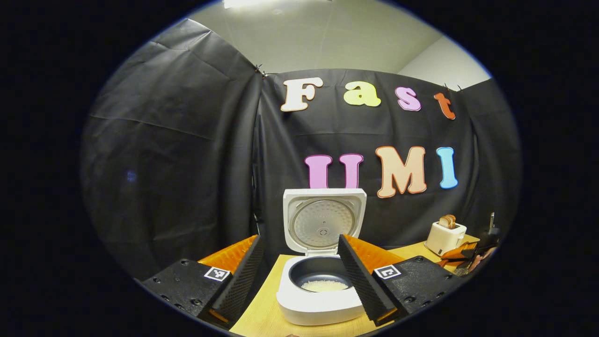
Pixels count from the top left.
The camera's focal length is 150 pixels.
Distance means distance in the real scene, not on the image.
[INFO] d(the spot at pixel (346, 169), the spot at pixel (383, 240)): 0.524 metres
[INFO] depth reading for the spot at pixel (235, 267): 0.078 metres
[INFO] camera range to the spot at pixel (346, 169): 0.740 metres
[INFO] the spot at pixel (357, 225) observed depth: 0.390 metres
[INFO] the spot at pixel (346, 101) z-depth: 0.760 metres
